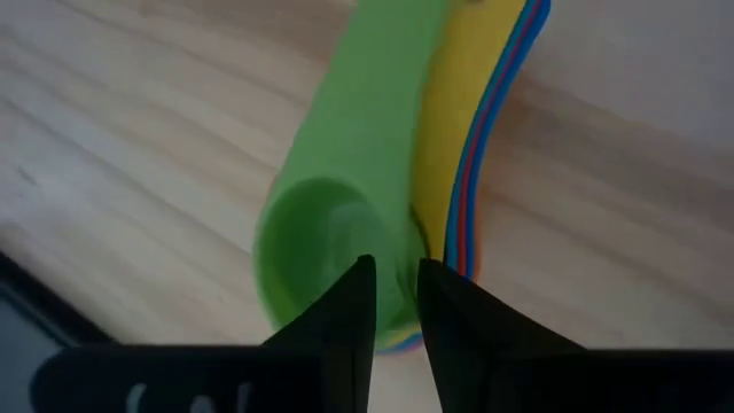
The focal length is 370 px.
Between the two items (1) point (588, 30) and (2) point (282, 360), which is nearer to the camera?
(2) point (282, 360)

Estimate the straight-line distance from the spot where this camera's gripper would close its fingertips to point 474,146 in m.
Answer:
0.08

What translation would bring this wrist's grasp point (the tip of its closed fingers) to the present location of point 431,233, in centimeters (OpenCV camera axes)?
(0.8, -1.2, 0.1)

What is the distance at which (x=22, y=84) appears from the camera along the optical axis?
0.27 m

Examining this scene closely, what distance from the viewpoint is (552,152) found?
154 millimetres

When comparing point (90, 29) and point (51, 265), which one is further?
point (51, 265)

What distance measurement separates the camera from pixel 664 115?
138 mm

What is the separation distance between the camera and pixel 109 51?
0.24m

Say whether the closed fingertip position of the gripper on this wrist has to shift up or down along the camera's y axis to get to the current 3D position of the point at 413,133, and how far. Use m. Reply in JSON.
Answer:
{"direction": "up", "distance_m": 0.040}

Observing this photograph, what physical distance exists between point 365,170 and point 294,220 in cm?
3.1

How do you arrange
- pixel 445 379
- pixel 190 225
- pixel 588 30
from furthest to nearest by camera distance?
pixel 190 225 > pixel 588 30 > pixel 445 379

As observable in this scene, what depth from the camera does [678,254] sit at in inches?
5.65

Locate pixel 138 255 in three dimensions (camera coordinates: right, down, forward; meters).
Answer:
(-0.162, 0.032, 0.258)

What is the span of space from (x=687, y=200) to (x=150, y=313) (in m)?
0.31

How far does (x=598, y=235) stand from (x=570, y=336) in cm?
4.7

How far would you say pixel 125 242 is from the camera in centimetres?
26.1

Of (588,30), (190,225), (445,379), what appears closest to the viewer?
(445,379)

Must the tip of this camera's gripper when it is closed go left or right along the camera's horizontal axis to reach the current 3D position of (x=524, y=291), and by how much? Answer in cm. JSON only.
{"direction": "right", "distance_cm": 6.0}

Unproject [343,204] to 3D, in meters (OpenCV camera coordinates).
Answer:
(-0.008, -0.002, 0.117)

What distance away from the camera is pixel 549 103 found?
0.15 m

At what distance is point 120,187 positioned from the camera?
253mm

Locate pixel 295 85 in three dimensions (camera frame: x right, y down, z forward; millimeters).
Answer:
(-38, -64, 191)

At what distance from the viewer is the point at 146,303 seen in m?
0.26

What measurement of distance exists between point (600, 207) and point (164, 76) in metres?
0.24

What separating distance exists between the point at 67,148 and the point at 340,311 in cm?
29.9

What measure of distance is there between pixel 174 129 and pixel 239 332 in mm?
132

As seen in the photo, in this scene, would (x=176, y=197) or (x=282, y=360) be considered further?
(x=176, y=197)
